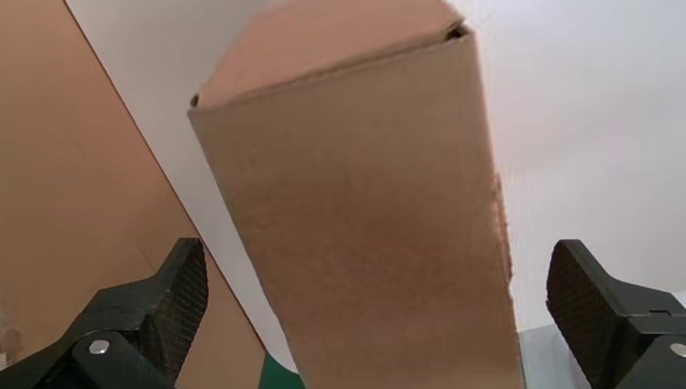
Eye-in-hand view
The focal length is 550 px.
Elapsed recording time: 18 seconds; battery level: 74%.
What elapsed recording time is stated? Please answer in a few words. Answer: 18 seconds
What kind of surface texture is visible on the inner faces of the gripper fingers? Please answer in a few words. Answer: A fine, bumpy grid-like texture
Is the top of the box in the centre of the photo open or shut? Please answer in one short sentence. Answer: The top of the box is shut.
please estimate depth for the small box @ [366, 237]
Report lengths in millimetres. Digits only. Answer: 107
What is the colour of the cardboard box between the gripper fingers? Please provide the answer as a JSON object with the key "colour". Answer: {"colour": "brown"}
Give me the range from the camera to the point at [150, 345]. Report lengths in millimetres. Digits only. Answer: 117
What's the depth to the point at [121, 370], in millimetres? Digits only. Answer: 97
